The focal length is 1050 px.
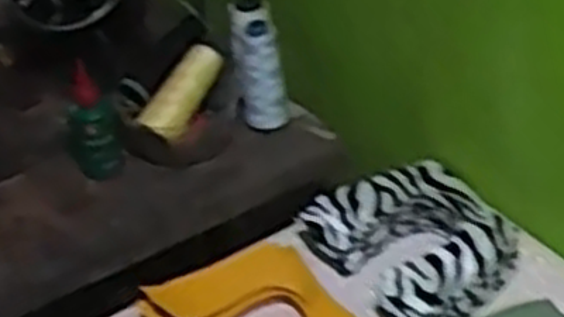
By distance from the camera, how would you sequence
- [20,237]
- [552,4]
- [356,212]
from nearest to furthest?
1. [552,4]
2. [356,212]
3. [20,237]

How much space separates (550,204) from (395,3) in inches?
10.17

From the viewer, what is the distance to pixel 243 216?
103.6 centimetres

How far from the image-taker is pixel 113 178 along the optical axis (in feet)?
3.465

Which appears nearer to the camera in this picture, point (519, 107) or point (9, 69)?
point (519, 107)

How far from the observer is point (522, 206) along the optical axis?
0.905 metres

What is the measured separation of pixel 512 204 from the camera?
91.4 cm

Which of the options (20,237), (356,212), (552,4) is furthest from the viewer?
(20,237)

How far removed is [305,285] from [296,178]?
0.221 meters

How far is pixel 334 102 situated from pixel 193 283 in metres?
0.310

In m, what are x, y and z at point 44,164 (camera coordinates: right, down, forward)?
(-0.237, 0.006, 1.060)

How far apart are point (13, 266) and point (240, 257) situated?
0.740ft

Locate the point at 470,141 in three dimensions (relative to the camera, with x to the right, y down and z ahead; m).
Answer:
(0.169, -0.015, 0.936)

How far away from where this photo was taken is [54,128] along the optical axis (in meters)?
1.083

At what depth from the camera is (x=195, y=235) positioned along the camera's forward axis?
3.349 feet

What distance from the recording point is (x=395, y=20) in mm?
1010

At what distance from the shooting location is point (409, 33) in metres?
0.977

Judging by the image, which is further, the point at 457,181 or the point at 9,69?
the point at 9,69

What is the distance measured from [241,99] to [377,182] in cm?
22.4

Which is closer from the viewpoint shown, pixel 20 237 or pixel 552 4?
pixel 552 4

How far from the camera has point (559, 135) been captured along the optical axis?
83.8 centimetres

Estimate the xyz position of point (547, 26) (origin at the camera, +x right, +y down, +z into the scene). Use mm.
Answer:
(208, -104, 814)

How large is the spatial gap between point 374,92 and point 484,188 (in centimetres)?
16.8
